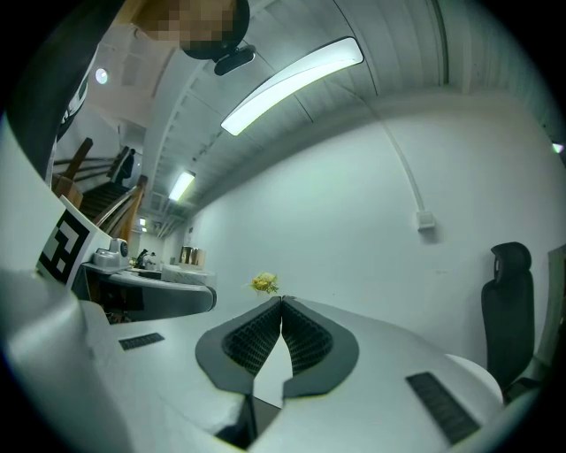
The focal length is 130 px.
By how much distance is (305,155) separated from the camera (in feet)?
3.653

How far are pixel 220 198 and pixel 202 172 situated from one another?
0.663m

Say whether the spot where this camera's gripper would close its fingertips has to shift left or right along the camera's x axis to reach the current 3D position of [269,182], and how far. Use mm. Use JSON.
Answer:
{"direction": "left", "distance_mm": 142}

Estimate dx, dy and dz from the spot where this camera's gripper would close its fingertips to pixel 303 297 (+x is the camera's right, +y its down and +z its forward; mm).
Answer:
(132, 390, 671)

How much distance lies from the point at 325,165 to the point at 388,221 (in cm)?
62.0

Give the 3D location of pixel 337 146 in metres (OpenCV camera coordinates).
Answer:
(0.424, -0.640, 0.923)

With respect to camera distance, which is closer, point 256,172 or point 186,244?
point 256,172

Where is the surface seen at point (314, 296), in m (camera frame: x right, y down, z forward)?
(0.183, 0.418, 0.737)

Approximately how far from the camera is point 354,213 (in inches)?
28.65

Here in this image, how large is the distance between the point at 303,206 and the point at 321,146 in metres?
0.572

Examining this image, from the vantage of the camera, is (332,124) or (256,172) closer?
(332,124)

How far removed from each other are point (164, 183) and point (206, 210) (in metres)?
1.250

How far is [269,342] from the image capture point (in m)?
0.084

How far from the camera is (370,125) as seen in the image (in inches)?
30.33

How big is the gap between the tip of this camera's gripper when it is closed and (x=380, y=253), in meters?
0.693

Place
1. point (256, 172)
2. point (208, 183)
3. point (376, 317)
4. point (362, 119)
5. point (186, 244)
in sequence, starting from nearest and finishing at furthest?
point (376, 317) < point (362, 119) < point (256, 172) < point (208, 183) < point (186, 244)

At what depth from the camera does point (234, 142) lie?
4.999 feet

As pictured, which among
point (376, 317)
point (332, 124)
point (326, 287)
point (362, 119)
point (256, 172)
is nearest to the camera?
point (376, 317)

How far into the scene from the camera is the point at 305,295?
0.772 metres

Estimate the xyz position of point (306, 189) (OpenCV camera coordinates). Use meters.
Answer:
(0.175, -0.289, 1.002)

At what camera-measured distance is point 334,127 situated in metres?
0.988

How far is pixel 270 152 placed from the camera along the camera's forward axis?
1511 mm

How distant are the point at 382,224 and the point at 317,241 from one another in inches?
15.53

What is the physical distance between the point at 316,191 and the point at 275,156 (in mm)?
790

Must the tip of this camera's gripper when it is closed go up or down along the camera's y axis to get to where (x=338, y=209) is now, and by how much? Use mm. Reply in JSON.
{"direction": "up", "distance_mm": 166}

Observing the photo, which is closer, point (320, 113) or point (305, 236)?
point (305, 236)

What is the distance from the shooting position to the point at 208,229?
6.734 feet
